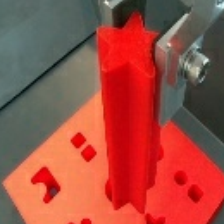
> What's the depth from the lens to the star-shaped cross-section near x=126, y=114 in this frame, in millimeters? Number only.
136
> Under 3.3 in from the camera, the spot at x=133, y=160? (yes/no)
No
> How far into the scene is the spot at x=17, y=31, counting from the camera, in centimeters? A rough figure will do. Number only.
52
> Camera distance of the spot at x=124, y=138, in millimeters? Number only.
145
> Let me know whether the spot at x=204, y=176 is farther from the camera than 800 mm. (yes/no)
No
